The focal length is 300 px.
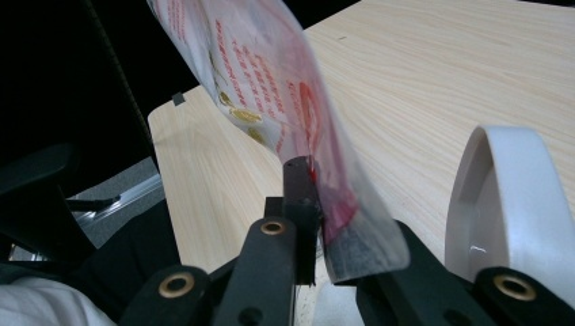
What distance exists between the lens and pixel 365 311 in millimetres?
71

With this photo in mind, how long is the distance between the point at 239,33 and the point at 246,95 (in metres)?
0.03

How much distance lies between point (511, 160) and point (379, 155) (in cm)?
25.2

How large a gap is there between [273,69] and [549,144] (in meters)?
0.30

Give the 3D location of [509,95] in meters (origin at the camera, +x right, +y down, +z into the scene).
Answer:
(0.247, -0.074, 0.324)

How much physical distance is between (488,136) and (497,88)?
1.067ft

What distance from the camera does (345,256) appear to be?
75 mm

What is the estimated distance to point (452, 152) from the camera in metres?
0.29

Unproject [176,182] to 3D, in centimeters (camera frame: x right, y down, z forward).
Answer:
(-14.6, 2.6, 39.0)

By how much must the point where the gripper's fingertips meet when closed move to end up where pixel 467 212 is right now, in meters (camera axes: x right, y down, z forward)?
(0.066, 0.014, 0.009)

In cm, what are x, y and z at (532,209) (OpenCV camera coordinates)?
(5.3, 1.0, 6.3)

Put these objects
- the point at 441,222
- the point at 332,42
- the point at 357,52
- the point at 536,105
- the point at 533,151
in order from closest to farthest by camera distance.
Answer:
1. the point at 533,151
2. the point at 441,222
3. the point at 536,105
4. the point at 357,52
5. the point at 332,42

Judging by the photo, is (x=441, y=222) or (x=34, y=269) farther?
(x=34, y=269)

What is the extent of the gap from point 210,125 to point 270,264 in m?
0.42

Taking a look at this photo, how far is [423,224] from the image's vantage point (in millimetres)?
254

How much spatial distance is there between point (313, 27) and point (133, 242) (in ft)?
1.67

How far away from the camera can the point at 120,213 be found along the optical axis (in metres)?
1.32

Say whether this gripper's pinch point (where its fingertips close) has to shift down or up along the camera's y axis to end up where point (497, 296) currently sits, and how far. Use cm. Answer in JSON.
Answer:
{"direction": "down", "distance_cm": 1.8}

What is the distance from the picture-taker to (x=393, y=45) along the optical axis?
0.47m

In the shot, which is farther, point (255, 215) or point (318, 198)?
point (255, 215)

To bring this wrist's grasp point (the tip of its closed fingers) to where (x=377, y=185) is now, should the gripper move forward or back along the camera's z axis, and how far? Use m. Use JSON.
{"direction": "forward", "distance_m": 0.184}

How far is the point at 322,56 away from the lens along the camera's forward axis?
0.51 meters

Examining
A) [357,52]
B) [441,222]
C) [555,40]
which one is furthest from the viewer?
[357,52]

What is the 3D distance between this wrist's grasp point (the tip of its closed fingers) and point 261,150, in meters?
0.28

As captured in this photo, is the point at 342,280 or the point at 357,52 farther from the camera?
the point at 357,52

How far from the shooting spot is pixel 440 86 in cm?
36.8

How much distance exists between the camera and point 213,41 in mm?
118
